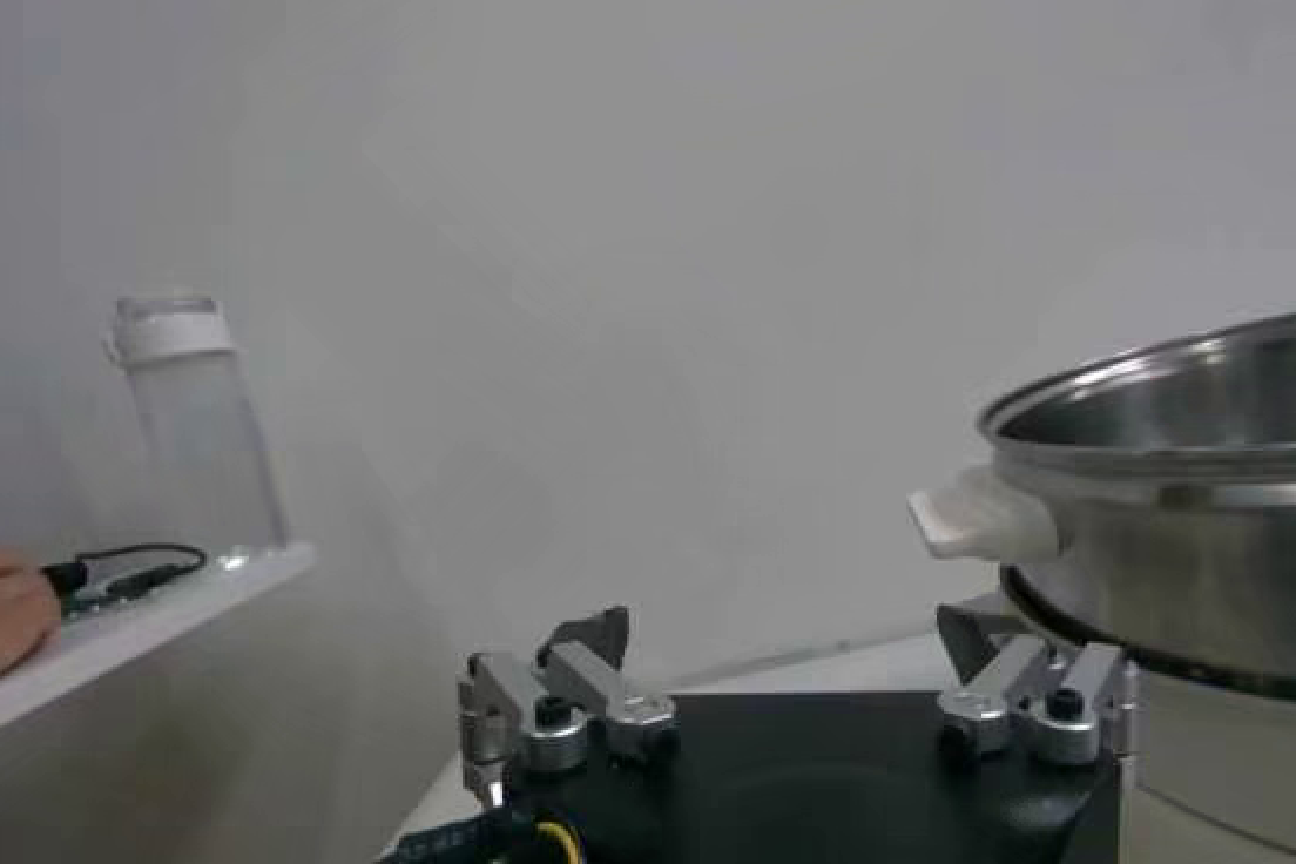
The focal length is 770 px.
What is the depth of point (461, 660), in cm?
68.6
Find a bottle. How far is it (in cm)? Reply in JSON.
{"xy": [170, 346], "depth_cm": 55.2}
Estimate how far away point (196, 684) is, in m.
0.703
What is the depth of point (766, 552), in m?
0.662
